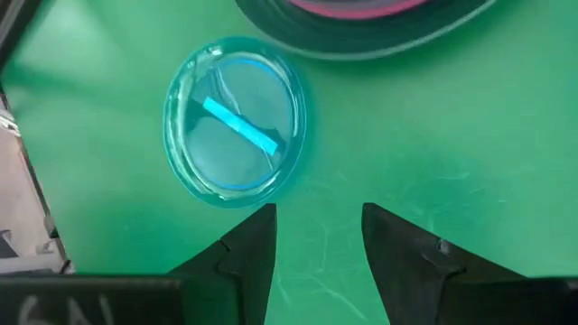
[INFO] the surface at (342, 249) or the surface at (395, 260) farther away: The surface at (342, 249)
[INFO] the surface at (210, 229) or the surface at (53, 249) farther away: The surface at (53, 249)
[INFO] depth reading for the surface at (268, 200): 27 centimeters
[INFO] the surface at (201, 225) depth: 31 centimeters
